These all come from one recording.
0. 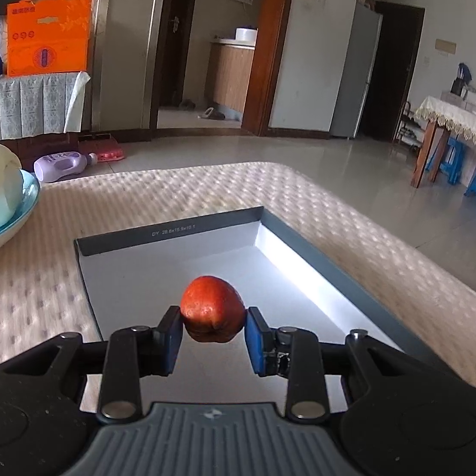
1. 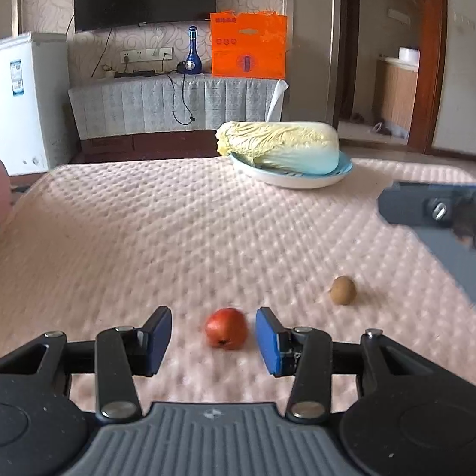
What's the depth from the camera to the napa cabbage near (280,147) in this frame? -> 47.2 centimeters
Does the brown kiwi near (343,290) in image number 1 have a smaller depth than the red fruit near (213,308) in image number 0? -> no
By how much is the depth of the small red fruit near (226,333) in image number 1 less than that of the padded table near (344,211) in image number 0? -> 19.7 centimeters
